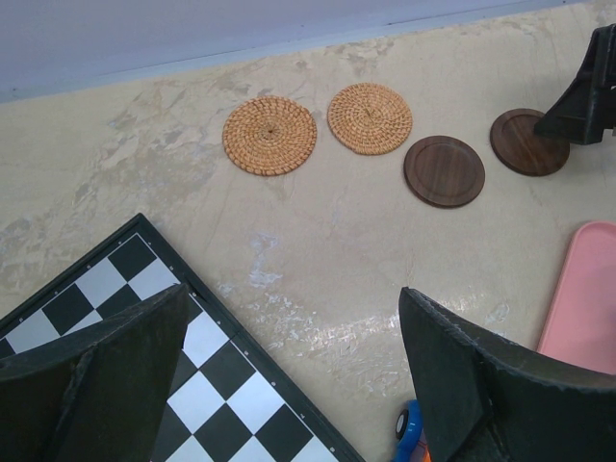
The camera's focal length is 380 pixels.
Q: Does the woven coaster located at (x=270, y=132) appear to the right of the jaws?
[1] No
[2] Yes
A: 1
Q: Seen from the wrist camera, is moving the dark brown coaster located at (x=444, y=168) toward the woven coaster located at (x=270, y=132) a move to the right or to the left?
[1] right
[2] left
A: 2
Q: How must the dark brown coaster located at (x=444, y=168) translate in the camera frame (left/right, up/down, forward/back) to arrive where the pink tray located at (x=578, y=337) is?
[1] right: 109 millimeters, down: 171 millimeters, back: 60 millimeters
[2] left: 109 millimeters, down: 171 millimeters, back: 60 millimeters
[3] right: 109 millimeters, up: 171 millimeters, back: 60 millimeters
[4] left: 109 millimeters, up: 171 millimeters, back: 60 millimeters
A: 1
